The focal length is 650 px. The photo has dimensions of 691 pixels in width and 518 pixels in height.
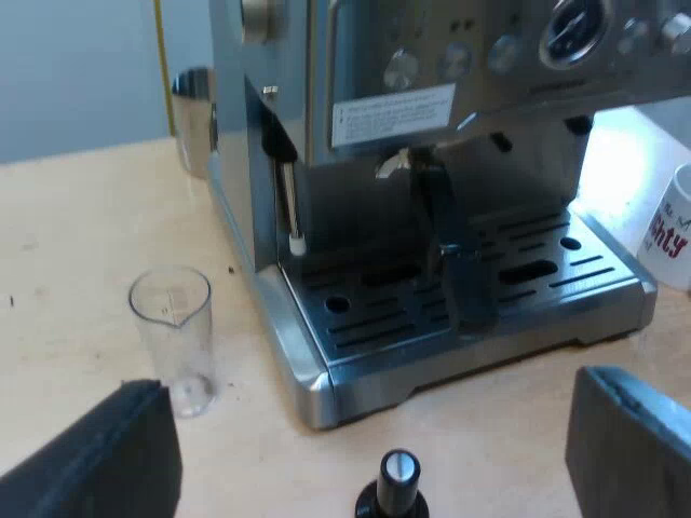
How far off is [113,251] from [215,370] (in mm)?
196

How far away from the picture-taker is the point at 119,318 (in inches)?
21.97

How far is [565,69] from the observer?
14.41 inches

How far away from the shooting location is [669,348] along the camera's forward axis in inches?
22.60

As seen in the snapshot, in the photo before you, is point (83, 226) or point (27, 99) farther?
point (27, 99)

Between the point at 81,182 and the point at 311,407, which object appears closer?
the point at 311,407

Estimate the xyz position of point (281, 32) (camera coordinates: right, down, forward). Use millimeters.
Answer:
(-37, -124, 336)

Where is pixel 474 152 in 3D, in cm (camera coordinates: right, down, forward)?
(9.8, -10.0, 53.4)

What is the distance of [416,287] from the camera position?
20.89 inches

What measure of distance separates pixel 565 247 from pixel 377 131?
31.2cm

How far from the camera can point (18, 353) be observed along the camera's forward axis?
527 mm

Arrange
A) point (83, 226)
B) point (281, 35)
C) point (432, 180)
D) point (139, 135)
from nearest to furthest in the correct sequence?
point (281, 35) < point (432, 180) < point (83, 226) < point (139, 135)

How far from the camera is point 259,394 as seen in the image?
51.1cm

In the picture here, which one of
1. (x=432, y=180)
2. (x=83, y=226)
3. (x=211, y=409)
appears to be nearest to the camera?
(x=432, y=180)

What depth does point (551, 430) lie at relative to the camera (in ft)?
1.658

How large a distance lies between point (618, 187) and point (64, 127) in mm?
892

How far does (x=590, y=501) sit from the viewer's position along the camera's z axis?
11.2 cm

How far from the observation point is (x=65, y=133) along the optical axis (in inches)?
44.63

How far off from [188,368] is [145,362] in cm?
9.2

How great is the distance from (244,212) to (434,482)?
254 mm

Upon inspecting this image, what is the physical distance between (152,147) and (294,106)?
0.447 m

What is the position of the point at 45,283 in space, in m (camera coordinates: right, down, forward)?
(-0.272, 0.007, 0.582)

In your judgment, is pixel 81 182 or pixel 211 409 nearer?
pixel 211 409
